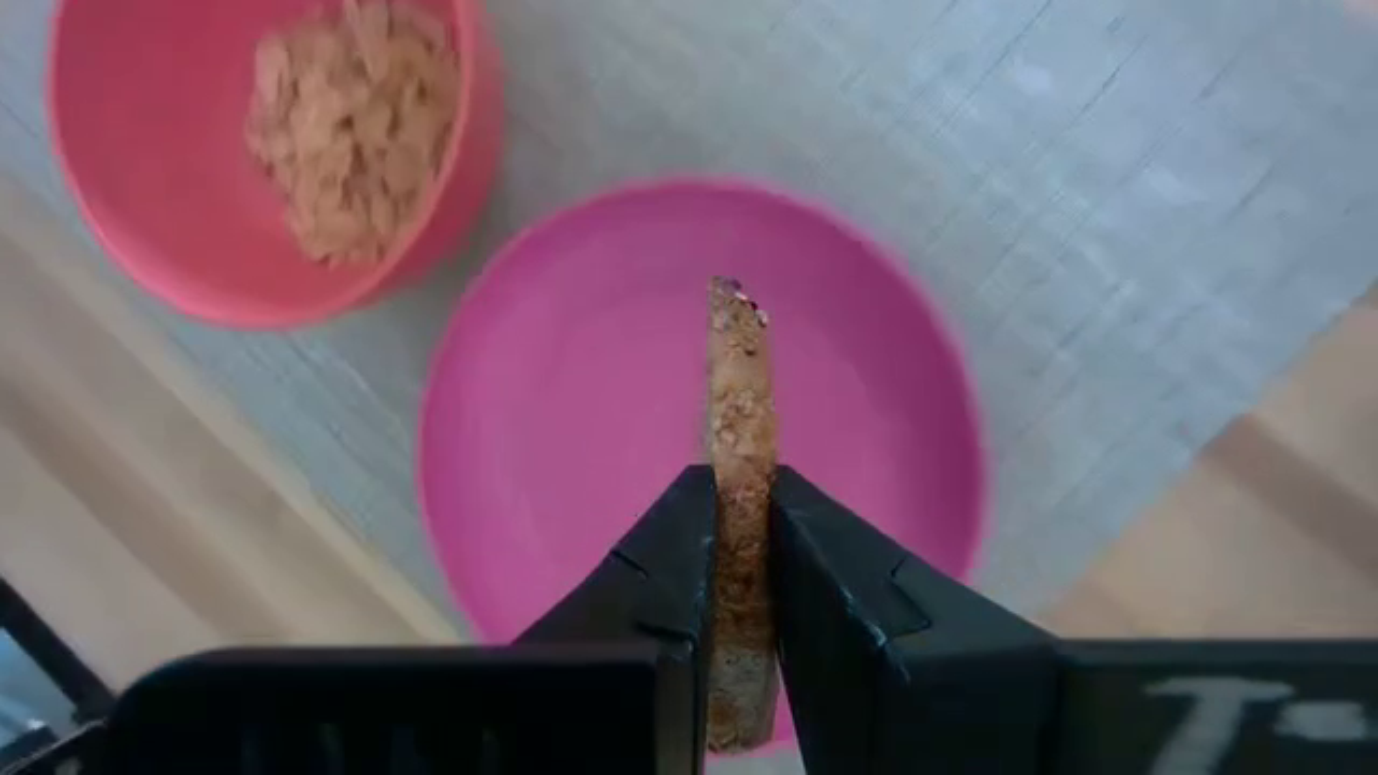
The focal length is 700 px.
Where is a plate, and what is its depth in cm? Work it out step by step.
Pixel: (558, 431)
Opposite edges: (420, 432), (963, 364)
Span in the image = √((963 - 420)² + (432 - 364)²) = 547 px
Real span ≈ 18.7 cm
Depth = focal length × real span / span in the image = 700 × 18.7 / 547 = 23.9 cm
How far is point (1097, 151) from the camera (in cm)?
22.4
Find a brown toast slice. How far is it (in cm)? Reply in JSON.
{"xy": [739, 466], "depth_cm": 10.1}
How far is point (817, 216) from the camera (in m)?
0.22
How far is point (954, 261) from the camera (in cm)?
23.6
